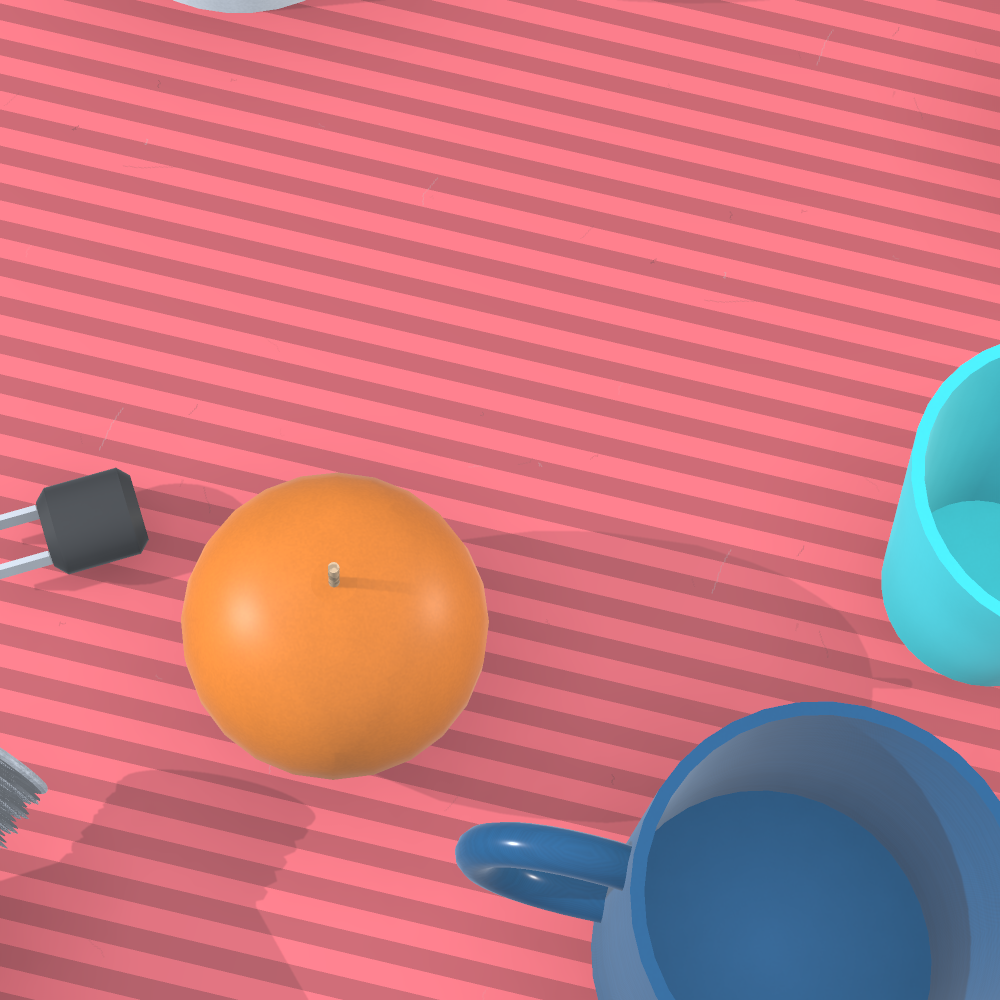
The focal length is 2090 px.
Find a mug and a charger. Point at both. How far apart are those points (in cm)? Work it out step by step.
Mug: pixel (781, 868), depth: about 51.4 cm
Charger: pixel (82, 524), depth: about 51.8 cm
Offset across the image: about 19.2 cm
Depth offset = 51.8 - 51.4 = 0.4 cm
Distance = sqrt(offset across the image^2 + depth offset^2) = sqrt(19.2^2 + 0.4^2) = 19.2 cm
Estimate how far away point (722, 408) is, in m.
0.56
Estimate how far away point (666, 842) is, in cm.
51.4
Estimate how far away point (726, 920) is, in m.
0.51
